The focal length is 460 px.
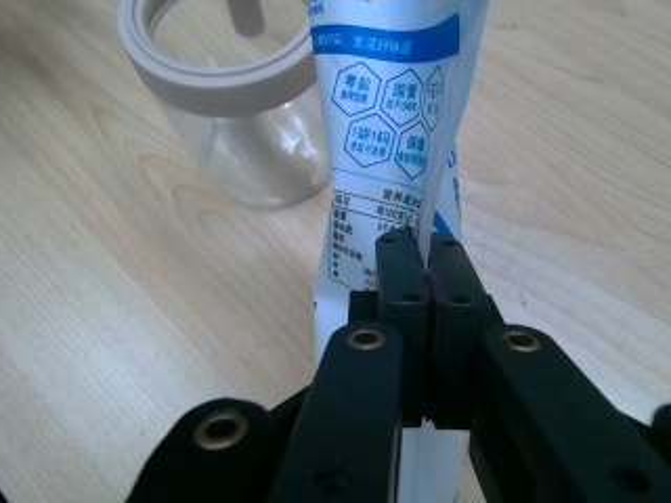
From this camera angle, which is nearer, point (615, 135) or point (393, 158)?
point (393, 158)

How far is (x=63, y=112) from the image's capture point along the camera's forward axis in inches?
10.67

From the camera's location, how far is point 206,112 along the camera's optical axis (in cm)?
16.8

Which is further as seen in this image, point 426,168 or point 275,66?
point 275,66

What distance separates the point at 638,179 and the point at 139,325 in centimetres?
26.9

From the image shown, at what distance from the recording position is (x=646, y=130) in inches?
9.75

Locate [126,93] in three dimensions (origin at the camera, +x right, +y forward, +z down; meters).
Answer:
(-0.120, 0.274, -0.092)

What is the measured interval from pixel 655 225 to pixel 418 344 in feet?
0.700

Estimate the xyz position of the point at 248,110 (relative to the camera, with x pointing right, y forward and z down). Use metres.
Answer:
(-0.031, 0.167, -0.051)

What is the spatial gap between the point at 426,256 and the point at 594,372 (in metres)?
0.142

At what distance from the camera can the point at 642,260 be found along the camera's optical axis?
21.8 centimetres

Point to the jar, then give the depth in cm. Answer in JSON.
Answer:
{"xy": [237, 116], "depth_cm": 16.9}

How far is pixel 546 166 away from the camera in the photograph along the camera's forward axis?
242 millimetres

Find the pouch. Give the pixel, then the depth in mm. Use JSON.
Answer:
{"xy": [391, 126], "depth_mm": 117}

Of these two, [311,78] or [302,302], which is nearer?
[311,78]

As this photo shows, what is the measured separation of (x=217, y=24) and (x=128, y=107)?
89 mm

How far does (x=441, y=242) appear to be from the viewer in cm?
11.4

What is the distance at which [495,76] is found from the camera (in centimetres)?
26.7

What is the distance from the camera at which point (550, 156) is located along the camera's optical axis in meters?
0.244
